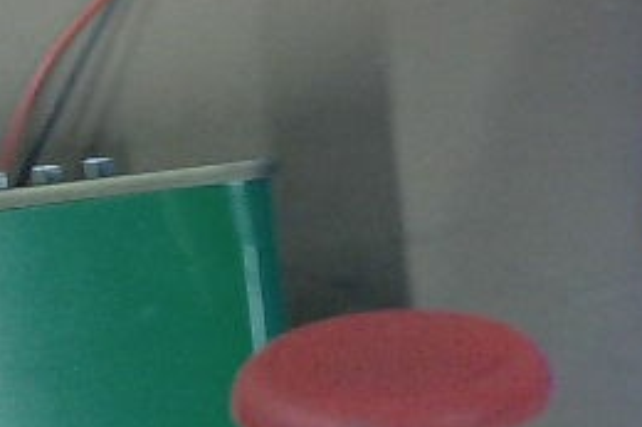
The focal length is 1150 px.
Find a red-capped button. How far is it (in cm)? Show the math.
Pixel: (374, 396)
Endpoints: (233, 394), (549, 394)
Size in pixels = 549 − 233 = 316 px
True size ≈ 3.9 cm
Distance from the camera = focal length × true size ÷ size in pixels = 1150 × 3.9 ÷ 316 = 14.2 cm
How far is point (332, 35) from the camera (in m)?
0.37
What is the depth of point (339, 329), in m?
0.16
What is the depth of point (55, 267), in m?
0.30
